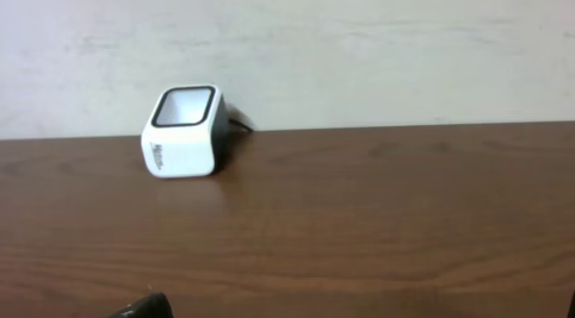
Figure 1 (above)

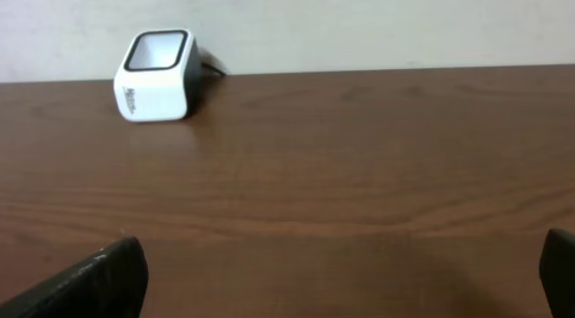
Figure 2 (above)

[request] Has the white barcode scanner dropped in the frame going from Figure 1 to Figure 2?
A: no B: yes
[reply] A
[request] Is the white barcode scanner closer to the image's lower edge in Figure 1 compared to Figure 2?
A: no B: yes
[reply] B
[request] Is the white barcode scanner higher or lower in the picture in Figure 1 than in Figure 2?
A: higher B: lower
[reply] B
